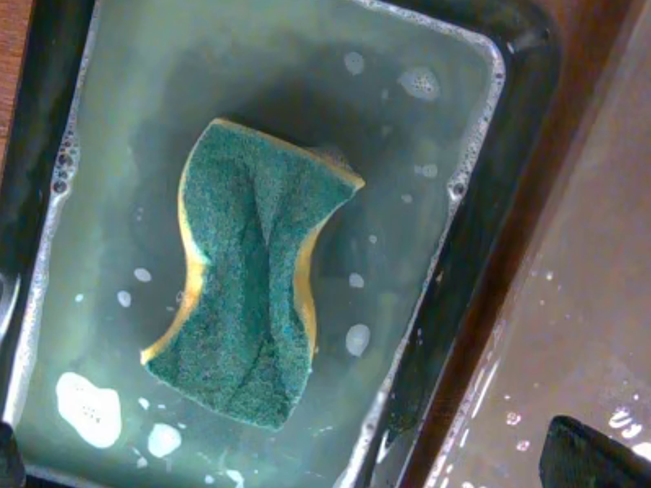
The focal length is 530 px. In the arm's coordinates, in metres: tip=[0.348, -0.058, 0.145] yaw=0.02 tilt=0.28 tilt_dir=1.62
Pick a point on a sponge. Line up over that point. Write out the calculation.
Sponge: at (253, 270)
Where the gripper would land: (285, 292)
Error right in the picture ≈ -0.013 m
Error up in the picture ≈ 0.009 m
Picture right, in the arm's axes = (cos(yaw), sin(yaw)) = (cos(0.02), sin(0.02)) = (1.000, 0.020)
Picture up, in the arm's axes = (-sin(yaw), cos(yaw)) = (-0.020, 1.000)
Move = error right × picture right + error up × picture up = -0.013 × (1.000, 0.020) + 0.009 × (-0.020, 1.000) = (-0.013, 0.009) m
New position = tip + move = (0.348, -0.058) + (-0.013, 0.009) = (0.335, -0.049) m
Length of the move = √((-0.013)² + 0.009²) = 0.016 m
Lined up to begin with (within 0.02 m)? 0.016 < 0.02, so yes
